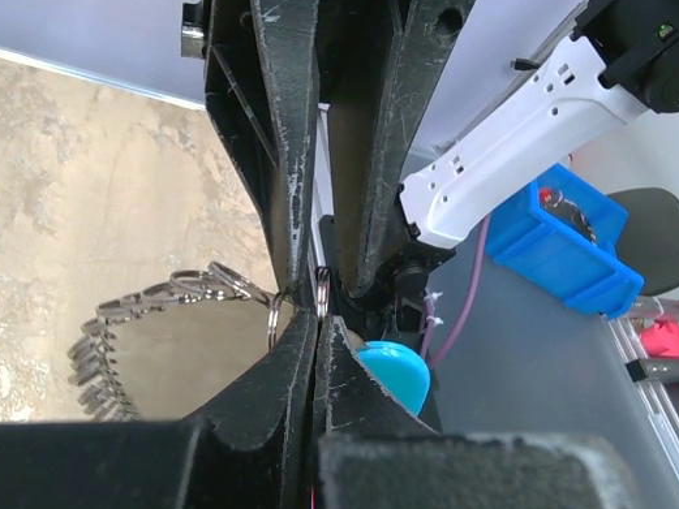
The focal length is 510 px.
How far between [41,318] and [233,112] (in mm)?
323

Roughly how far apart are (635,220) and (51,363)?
1.335 meters

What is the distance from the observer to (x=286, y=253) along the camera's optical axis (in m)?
0.143

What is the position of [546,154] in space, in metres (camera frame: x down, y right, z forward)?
(-0.076, 0.158, 0.381)

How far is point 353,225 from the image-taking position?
0.149 metres

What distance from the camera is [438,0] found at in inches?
4.95

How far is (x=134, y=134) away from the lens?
54.6cm

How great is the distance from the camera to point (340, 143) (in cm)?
16.2

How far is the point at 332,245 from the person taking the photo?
1.883ft

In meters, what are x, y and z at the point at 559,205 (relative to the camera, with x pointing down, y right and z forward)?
(-0.076, 0.340, 0.774)

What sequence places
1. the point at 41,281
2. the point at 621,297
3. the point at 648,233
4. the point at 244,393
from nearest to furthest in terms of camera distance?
the point at 244,393 < the point at 41,281 < the point at 621,297 < the point at 648,233

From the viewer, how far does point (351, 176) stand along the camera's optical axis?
0.500ft

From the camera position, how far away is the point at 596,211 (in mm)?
793

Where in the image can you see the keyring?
(202, 285)

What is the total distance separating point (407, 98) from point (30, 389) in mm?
369

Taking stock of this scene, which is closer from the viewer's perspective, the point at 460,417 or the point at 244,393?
the point at 244,393

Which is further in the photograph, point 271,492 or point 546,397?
point 546,397

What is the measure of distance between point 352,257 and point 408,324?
1.454 ft

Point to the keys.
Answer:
(98, 358)
